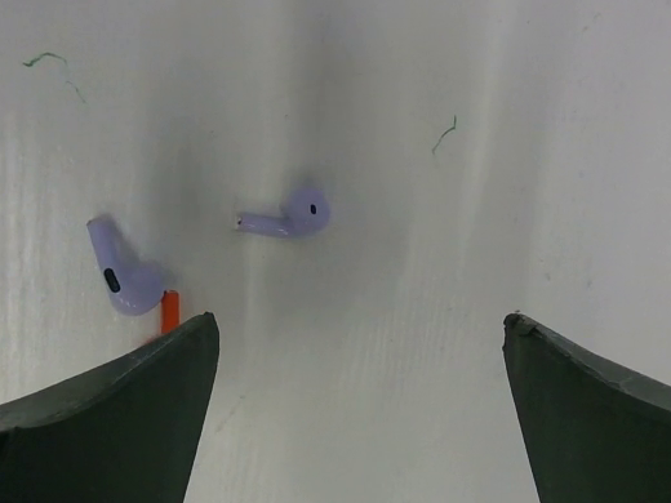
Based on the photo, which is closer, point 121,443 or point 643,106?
point 121,443

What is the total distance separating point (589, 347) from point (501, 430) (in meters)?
0.060

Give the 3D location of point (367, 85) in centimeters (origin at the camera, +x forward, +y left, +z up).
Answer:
(18.2, -1.2, 5.9)

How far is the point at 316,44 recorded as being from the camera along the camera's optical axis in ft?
0.570

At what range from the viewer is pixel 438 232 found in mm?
202

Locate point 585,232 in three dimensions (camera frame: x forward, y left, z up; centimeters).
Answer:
(22.5, -11.5, 0.9)

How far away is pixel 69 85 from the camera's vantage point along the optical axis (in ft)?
0.507

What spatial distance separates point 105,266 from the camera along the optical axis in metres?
0.165

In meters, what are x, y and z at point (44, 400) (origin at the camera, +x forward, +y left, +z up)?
(0.086, 0.049, -0.025)

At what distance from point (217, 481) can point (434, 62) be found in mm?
179

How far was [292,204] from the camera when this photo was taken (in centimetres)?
17.7

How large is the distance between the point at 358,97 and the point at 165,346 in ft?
0.365

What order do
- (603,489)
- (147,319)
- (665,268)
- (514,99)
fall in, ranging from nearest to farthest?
(603,489)
(147,319)
(514,99)
(665,268)

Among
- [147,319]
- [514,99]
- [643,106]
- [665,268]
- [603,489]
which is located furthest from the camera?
[665,268]

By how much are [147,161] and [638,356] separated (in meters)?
0.250

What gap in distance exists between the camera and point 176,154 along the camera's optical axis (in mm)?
167

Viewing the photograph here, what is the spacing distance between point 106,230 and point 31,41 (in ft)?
0.186

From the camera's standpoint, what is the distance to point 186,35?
0.161 meters

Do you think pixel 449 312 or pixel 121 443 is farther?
pixel 449 312

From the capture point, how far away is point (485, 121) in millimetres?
199

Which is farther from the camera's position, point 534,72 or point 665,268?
point 665,268

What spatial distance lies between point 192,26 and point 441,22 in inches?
3.48

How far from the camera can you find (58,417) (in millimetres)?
77
